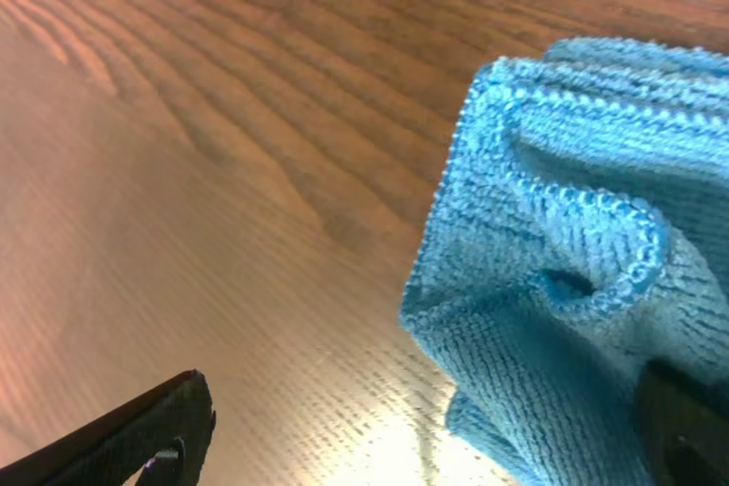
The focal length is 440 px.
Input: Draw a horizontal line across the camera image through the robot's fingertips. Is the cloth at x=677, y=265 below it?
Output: no
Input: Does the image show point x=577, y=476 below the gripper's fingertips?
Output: yes
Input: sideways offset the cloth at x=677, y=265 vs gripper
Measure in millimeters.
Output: right: 51
